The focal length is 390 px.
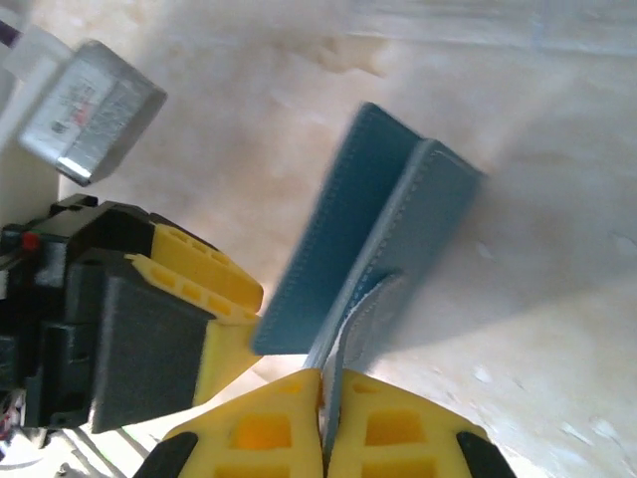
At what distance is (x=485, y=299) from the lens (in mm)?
175

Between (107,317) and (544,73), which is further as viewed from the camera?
(544,73)

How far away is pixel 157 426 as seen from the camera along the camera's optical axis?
0.269 meters

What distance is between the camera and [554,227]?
16.4 centimetres

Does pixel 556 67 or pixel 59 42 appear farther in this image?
pixel 556 67

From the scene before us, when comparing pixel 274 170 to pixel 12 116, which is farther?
pixel 274 170

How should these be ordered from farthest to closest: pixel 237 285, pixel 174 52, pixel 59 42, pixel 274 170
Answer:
pixel 174 52 → pixel 274 170 → pixel 237 285 → pixel 59 42

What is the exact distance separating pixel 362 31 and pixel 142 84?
0.442 feet

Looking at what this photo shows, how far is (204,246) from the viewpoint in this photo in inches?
7.94

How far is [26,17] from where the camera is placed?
0.392m

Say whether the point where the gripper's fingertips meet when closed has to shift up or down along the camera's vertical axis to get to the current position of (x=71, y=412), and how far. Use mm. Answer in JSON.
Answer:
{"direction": "down", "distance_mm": 22}

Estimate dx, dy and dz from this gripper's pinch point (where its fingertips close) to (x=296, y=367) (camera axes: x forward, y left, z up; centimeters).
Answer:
(12.5, 1.3, -3.4)

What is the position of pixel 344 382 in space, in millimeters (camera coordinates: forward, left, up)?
(83, -6, -30)

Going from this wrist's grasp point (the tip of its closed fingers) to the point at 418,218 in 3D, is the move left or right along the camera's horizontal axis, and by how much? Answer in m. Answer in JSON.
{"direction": "right", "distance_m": 0.036}

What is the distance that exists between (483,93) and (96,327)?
18.6 centimetres

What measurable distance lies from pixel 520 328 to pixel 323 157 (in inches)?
5.11

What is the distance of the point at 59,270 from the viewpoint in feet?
0.423

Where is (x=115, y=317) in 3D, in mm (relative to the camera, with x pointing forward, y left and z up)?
(123, 64, -23)

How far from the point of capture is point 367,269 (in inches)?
5.27

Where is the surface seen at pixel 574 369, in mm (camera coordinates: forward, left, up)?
(158, -104, -52)

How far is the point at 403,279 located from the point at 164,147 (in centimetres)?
20.7

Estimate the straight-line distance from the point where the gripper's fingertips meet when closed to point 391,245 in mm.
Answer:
63

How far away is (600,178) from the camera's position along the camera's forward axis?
0.157 meters

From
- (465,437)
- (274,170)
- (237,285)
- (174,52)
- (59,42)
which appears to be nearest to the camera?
(465,437)

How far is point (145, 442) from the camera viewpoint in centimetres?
27.3

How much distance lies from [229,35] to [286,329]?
0.209m

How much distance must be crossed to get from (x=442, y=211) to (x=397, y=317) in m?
0.060
